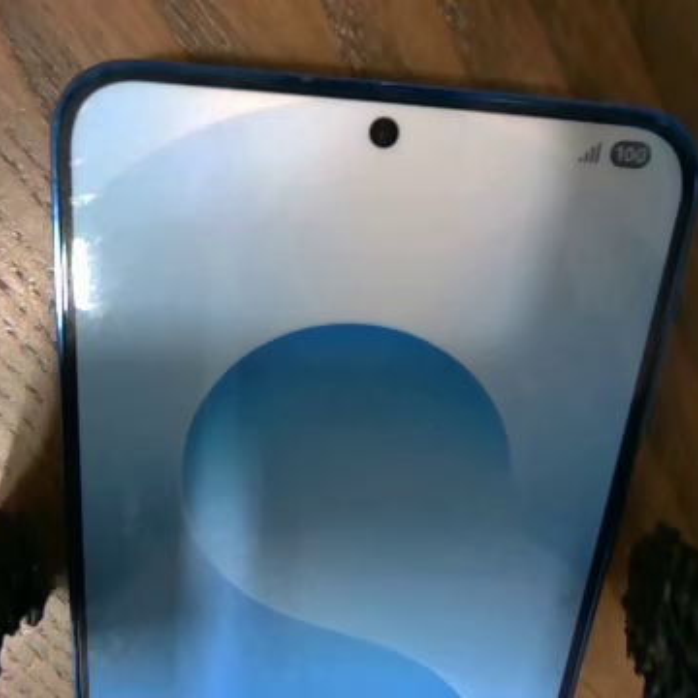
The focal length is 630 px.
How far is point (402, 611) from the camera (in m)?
0.095
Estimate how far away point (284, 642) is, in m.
0.096
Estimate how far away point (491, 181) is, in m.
0.078
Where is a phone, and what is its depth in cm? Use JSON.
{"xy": [369, 258], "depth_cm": 8.0}
